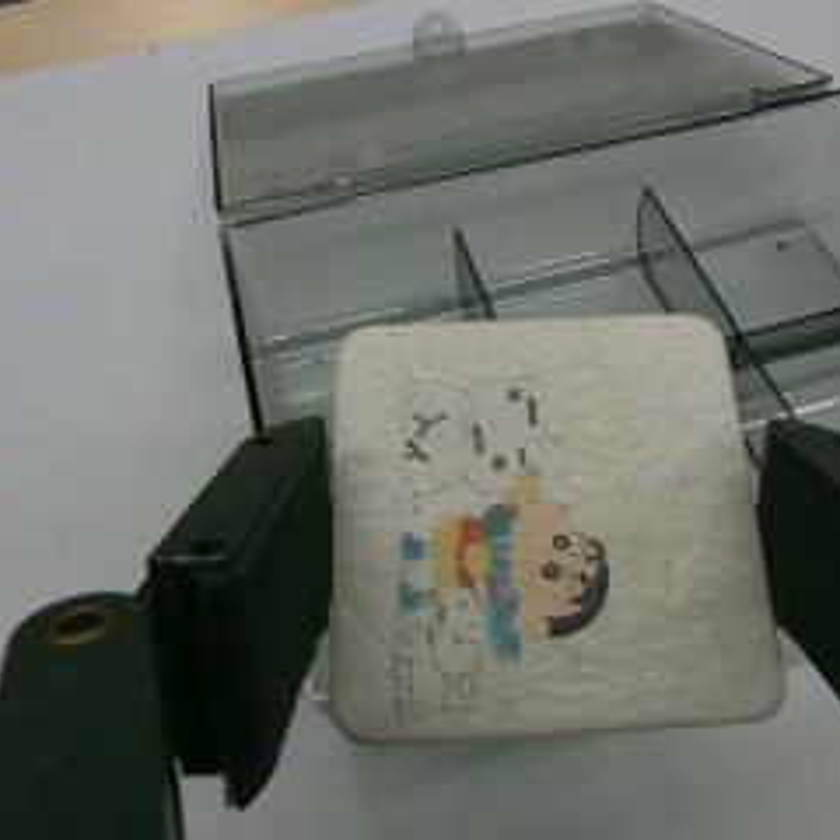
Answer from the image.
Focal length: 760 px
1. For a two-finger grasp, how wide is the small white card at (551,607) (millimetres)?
My estimate is 50 mm.
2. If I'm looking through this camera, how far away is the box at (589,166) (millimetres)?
Roughly 214 mm.
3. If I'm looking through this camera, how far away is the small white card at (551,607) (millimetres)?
Estimated at 87 mm.
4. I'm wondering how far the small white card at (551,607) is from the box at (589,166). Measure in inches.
roughly 6.3 in
